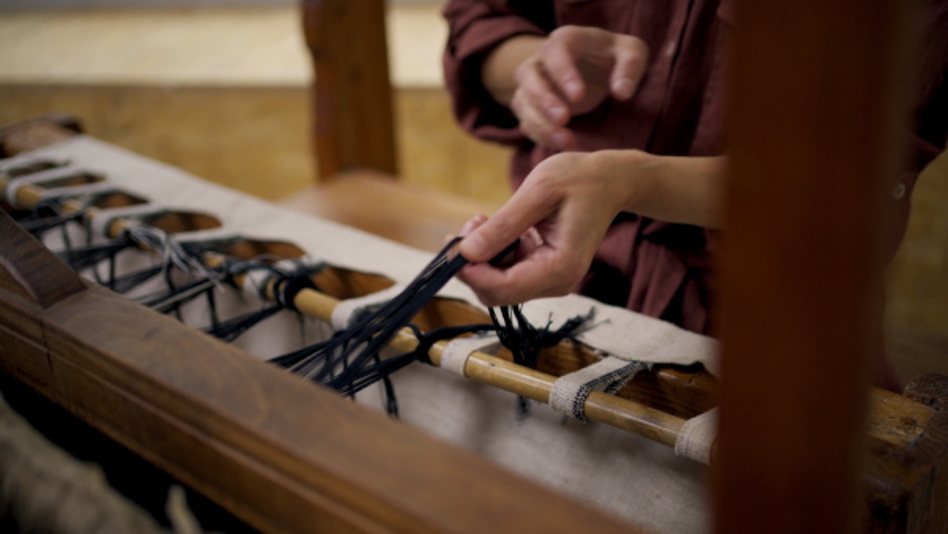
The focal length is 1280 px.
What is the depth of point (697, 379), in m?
0.912
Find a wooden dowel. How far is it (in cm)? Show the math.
Location: (520, 378)
Edges: (267, 289), (678, 432)
Span in the image = sqrt((678 - 267)^2 + (432 - 289)^2) = 435 px
True span: about 30.0 cm
Distance = focal length * true span / span in the image = 1280 * 30.0 / 435 = 88.3 cm
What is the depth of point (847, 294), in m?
0.566
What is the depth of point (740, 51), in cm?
55.8
